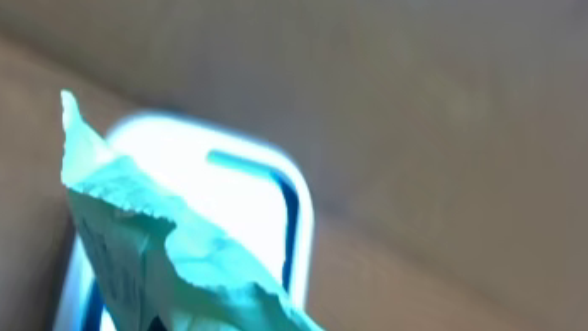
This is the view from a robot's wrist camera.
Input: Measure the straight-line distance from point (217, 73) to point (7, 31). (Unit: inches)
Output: approx. 4.5 inches
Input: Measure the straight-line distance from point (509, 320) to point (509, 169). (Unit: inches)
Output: approx. 4.4 inches
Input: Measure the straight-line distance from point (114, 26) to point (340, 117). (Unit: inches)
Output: approx. 5.2 inches
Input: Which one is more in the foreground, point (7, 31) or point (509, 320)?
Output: point (7, 31)
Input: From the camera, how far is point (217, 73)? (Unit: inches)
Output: approx. 11.7 inches
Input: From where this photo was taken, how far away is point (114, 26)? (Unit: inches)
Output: approx. 11.2 inches
